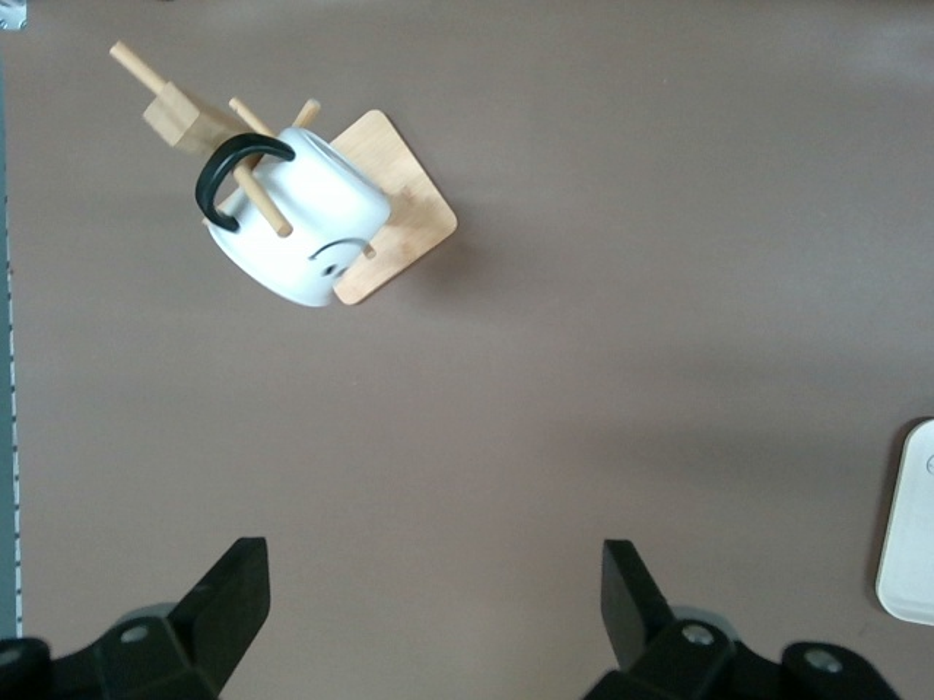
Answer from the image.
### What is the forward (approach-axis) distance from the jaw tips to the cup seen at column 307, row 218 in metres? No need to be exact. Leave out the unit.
0.20

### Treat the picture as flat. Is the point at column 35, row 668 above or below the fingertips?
below

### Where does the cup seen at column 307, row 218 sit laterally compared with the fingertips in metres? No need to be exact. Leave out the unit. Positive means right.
-0.09

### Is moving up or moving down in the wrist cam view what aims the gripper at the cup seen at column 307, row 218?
up

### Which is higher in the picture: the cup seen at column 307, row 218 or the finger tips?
the cup seen at column 307, row 218

